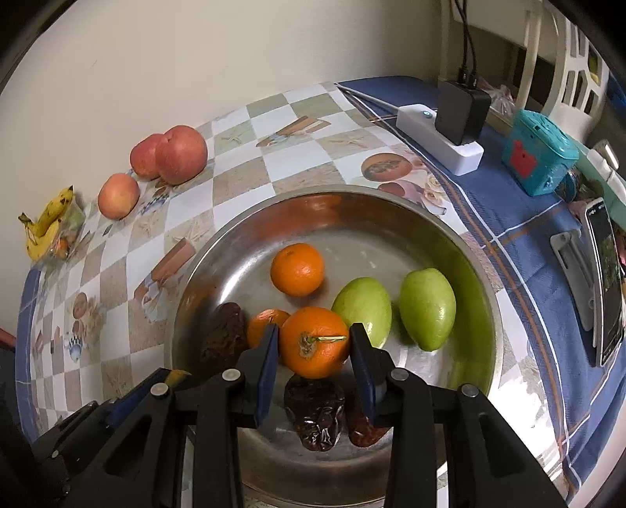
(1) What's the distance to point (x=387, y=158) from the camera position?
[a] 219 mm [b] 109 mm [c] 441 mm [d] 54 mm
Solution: a
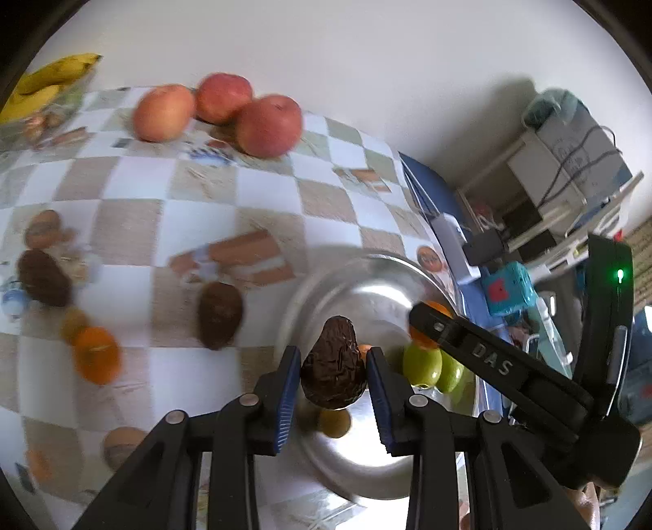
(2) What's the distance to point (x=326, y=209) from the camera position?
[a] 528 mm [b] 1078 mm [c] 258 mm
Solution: c
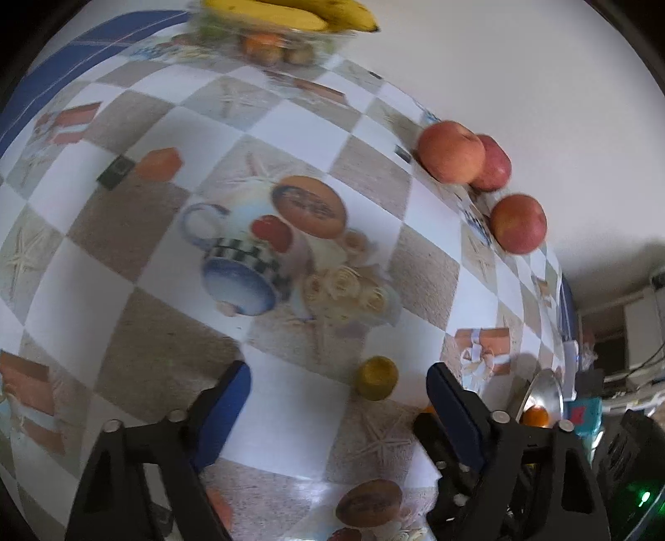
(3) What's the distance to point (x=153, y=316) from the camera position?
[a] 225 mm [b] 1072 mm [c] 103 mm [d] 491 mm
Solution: c
